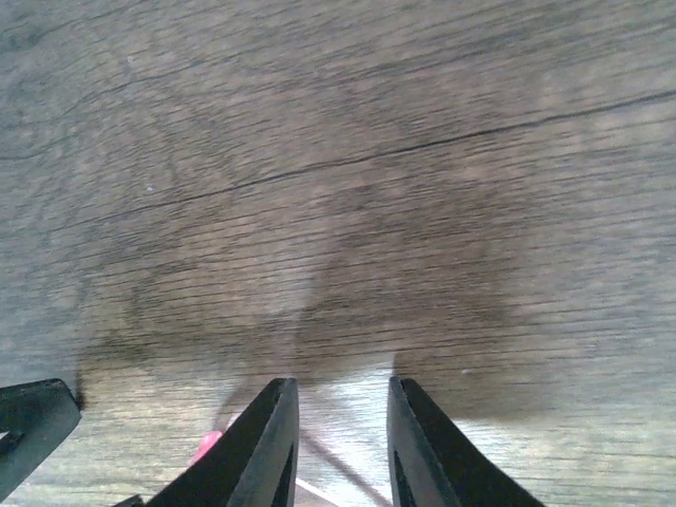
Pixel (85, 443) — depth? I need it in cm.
12.8
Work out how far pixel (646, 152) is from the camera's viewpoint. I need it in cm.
7.2
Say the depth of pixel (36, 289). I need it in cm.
11.5
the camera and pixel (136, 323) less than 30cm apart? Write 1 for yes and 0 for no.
1
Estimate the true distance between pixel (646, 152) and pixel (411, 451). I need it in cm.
6.9
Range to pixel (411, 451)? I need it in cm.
7.9
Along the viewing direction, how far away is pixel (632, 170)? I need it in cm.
7.3
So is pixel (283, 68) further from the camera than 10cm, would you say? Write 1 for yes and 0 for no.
0
